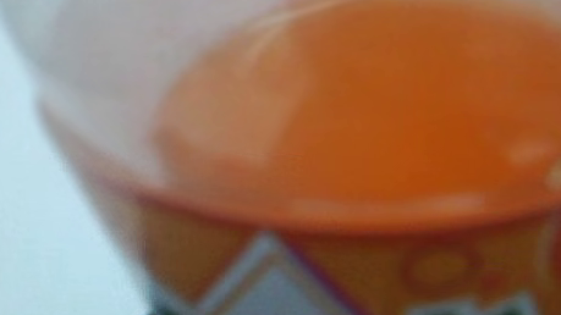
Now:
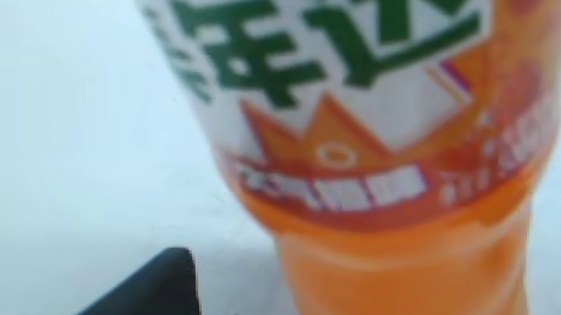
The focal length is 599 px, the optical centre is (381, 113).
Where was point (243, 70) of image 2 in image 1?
out of view
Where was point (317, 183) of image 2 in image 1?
out of view
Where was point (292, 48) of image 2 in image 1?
out of view
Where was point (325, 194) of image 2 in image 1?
out of view
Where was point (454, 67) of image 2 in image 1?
out of view
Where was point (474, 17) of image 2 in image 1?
out of view
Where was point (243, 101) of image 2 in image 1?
out of view
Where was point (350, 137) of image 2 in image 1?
out of view
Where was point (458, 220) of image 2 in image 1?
out of view
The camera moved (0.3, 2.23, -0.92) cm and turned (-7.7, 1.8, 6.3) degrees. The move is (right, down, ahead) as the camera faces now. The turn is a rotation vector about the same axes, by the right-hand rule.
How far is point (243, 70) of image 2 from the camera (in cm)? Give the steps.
Match in image 1: out of view, so can't triangulate
Depth by eye ≈ 6.3 cm
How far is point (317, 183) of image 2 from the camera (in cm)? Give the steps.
Match in image 1: out of view, so can't triangulate
Depth by eye ≈ 7.6 cm
